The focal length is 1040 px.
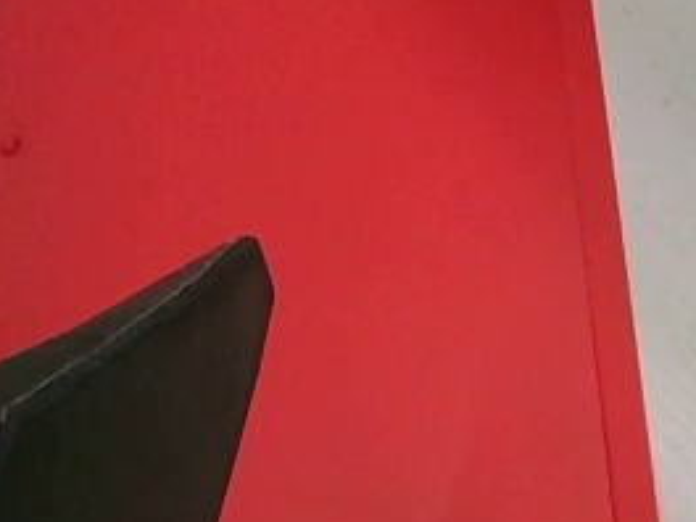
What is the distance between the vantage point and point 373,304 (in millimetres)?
356

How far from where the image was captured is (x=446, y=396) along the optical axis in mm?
339

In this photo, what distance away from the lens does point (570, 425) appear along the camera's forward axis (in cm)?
32.4

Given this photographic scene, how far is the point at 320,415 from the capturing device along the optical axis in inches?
13.75

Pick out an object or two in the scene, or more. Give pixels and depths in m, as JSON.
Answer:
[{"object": "red folder", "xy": [301, 243], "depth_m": 0.370}]

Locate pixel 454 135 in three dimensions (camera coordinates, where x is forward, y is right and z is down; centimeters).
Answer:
(36.6, 3.8, -4.5)

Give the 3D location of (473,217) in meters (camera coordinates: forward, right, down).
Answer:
(0.355, 0.043, -0.015)

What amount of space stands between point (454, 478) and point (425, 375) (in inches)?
1.34

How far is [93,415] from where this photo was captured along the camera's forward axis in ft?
0.327

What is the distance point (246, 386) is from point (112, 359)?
0.142ft

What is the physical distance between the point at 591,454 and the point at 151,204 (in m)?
0.181

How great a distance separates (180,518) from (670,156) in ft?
0.858

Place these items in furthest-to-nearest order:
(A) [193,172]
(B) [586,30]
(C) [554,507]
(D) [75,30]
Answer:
(D) [75,30], (A) [193,172], (B) [586,30], (C) [554,507]

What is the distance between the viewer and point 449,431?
1.100ft

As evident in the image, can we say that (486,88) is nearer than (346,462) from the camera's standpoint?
No

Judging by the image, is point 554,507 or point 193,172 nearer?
point 554,507

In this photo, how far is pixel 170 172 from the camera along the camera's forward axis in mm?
393

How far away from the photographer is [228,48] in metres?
0.403
